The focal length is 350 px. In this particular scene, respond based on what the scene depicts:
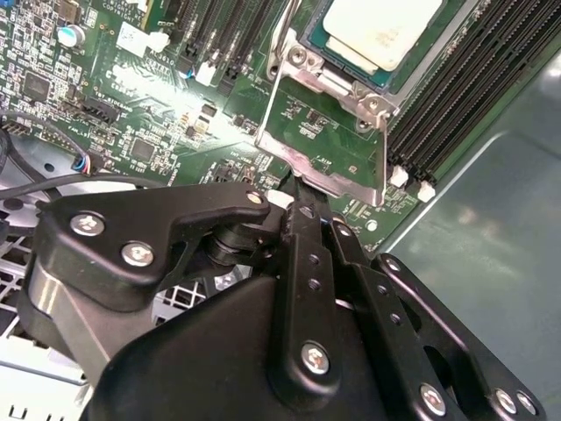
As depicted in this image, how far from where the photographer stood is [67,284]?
0.067 m

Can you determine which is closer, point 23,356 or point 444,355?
point 444,355

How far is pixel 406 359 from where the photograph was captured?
72 mm

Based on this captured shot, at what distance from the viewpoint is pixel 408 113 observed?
0.186m

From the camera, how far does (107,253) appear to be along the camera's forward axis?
0.066 metres

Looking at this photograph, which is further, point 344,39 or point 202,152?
point 202,152

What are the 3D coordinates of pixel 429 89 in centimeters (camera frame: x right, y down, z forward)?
(7.8, -6.2, 18.0)

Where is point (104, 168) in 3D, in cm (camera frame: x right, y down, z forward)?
(-10.1, -2.3, 20.1)

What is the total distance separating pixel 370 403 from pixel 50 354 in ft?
0.559

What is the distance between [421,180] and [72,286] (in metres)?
0.180

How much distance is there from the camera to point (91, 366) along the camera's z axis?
0.205 feet

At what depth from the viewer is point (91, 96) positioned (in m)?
0.179

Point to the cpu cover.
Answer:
[324, 171]

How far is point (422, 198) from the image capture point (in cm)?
19.7

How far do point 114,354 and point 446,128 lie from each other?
0.626 ft

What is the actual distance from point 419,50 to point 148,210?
153 millimetres

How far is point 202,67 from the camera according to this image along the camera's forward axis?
0.156 meters
